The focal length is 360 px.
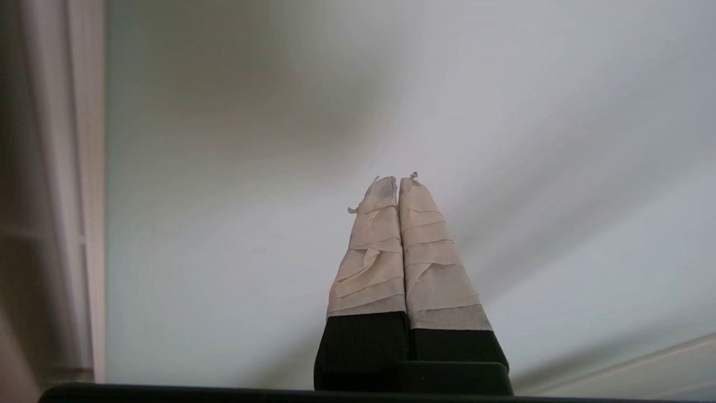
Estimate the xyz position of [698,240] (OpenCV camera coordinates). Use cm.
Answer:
(34.9, 3.6, 37.3)

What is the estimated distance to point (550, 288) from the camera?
40.5 centimetres

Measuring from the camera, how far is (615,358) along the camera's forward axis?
0.614 metres

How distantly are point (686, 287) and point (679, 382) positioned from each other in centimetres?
46.7

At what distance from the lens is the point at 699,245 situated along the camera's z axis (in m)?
0.383

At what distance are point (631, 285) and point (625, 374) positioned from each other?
15.40 inches

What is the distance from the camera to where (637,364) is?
65.2 centimetres

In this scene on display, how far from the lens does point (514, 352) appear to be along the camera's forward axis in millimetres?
537

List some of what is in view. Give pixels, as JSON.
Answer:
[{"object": "door", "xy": [251, 196]}]

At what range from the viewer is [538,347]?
21.22 inches

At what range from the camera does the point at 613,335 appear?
1.774ft

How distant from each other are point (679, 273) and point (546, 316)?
0.154 meters

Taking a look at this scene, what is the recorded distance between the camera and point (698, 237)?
368 millimetres

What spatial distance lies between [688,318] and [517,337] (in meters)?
0.262

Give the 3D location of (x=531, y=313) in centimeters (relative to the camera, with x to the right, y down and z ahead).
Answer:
(21.4, 13.5, 45.2)
